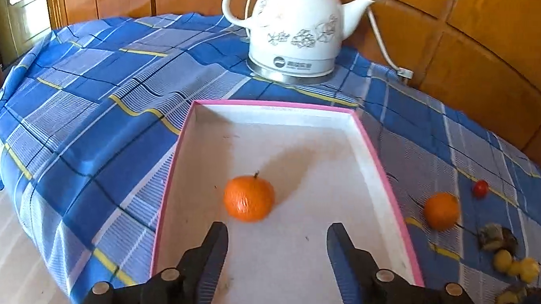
If the pink-rimmed tray near (331, 178) were picked up and set down at the mandarin, it would have traveled across the image to the left.
Distance to the camera of the white kettle, compared with the mandarin: farther.
Vertical direction of the mandarin from the white kettle in the frame: down
The vertical direction in the picture that takes the pink-rimmed tray near (331, 178) to the white kettle is up.
